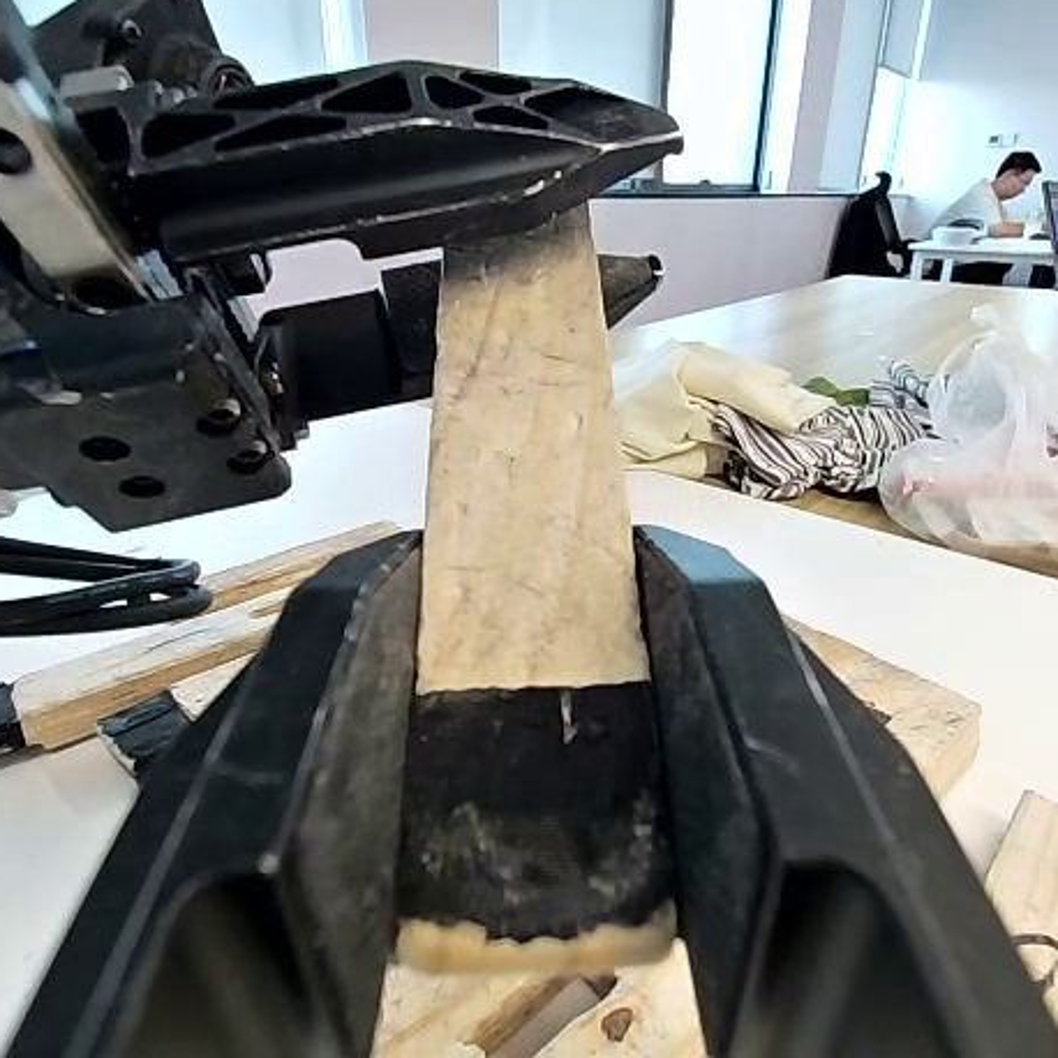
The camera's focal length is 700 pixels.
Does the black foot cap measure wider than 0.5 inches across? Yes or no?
yes
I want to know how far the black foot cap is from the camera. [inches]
3 inches
